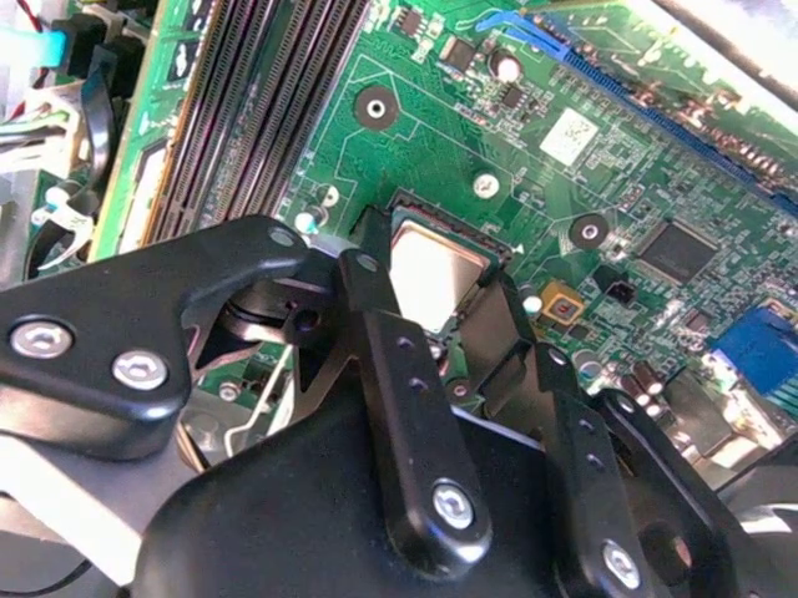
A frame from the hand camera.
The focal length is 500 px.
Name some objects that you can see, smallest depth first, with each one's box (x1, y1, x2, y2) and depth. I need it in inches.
- green expansion card: [90, 0, 214, 260]; 4.0 in
- white cable connector: [25, 81, 90, 179]; 4.8 in
- green expansion card: [278, 0, 798, 376]; 6.2 in

